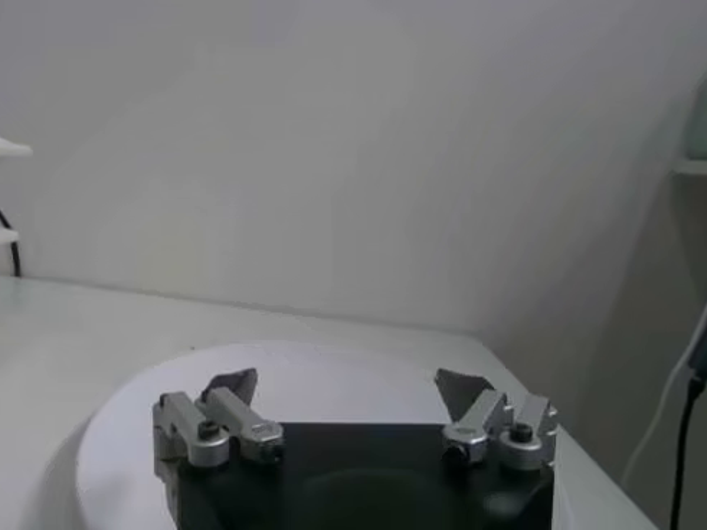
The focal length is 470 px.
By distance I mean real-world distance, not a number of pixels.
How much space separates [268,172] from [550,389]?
52.4 centimetres

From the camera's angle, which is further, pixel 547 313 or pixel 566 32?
pixel 547 313

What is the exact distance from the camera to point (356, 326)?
644mm

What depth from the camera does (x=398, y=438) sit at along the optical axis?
158 millimetres

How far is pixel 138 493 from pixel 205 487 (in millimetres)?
179

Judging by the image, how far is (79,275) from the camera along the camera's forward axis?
60.7 cm

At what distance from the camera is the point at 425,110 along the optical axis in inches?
23.48

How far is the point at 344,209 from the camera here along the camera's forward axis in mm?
619

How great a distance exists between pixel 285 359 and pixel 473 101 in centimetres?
39.3

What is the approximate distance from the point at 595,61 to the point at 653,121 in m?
0.115

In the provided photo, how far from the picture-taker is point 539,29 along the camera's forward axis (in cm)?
58.3

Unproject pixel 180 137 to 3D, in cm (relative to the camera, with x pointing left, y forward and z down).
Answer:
(21.7, 57.7, -15.9)

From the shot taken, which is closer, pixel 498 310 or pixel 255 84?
pixel 255 84

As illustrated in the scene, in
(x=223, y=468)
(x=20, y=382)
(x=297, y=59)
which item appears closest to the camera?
(x=223, y=468)

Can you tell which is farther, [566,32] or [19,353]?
[566,32]

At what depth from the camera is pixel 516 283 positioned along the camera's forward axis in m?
0.673

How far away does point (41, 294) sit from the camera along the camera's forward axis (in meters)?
0.559

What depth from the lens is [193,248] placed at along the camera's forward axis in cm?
61.3

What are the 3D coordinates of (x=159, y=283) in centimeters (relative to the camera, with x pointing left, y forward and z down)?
(26.3, 62.0, 2.4)

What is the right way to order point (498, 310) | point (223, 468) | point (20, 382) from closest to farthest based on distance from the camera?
point (223, 468) < point (20, 382) < point (498, 310)

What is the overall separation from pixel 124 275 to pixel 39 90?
9.84 inches

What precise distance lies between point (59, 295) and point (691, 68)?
0.844 meters

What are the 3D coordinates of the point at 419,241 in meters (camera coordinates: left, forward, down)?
(-0.088, 0.642, -0.032)
